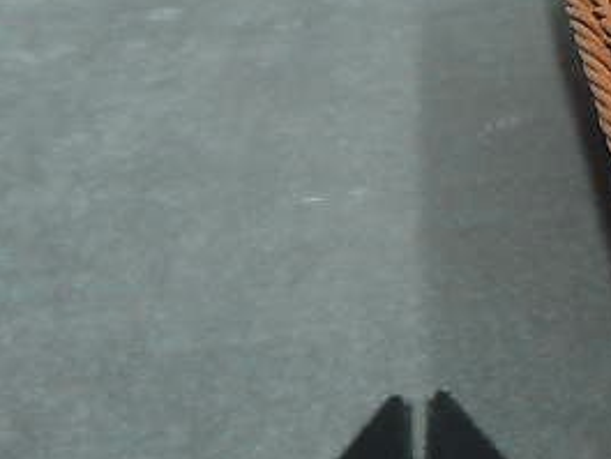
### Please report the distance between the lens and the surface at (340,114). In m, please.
Approximately 0.428m.

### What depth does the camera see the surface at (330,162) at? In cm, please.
Depth: 39.9cm.

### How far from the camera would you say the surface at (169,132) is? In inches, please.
17.4in, roughly.

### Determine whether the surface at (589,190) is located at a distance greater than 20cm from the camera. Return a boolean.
true

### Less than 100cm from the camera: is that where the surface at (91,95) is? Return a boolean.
true

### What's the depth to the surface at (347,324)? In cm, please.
Roughly 32.2cm from the viewpoint.

